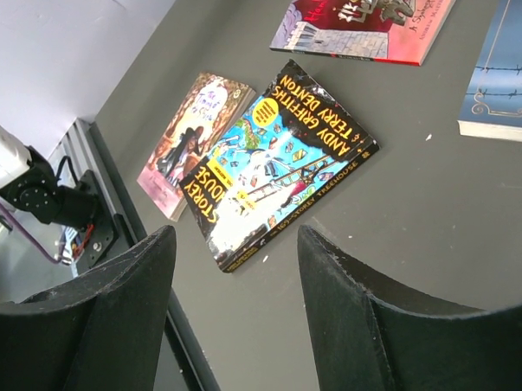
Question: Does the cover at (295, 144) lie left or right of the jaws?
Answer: Right.

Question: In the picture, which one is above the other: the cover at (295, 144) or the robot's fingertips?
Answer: The cover at (295, 144).

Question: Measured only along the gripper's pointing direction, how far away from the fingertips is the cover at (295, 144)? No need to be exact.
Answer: Around 17 centimetres.

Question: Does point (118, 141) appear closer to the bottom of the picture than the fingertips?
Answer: No.

